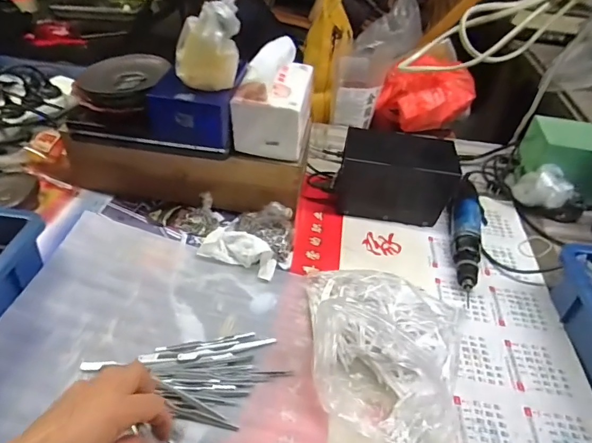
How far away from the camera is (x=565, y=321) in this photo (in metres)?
0.506

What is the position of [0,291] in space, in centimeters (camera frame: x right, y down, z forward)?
(-30.7, 7.3, 43.4)

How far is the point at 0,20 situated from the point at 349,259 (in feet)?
5.193

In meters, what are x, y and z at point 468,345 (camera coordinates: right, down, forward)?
(0.200, 0.145, 0.487)

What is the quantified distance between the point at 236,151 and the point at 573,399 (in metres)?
0.485

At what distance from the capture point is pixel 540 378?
463mm

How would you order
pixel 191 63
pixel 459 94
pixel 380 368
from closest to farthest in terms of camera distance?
pixel 380 368
pixel 191 63
pixel 459 94

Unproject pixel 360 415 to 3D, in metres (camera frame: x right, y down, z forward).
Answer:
(0.063, 0.189, 0.408)

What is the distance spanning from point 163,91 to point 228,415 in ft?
1.219

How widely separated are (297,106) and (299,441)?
1.222 feet

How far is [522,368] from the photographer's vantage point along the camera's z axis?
18.49 inches

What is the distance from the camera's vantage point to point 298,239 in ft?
1.973

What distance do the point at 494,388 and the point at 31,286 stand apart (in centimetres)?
52.6

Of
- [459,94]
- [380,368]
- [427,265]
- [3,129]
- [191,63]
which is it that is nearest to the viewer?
[380,368]

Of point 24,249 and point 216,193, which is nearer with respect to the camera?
point 24,249

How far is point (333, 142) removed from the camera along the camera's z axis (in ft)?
2.631

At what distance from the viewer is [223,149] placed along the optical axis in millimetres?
550

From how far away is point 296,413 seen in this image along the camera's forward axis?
40.7 cm

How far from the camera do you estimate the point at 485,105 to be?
1557 mm

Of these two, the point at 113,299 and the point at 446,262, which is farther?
the point at 446,262

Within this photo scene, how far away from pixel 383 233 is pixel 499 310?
7.24 inches

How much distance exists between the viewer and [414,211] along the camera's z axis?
0.629 m

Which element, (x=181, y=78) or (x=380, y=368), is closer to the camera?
(x=380, y=368)
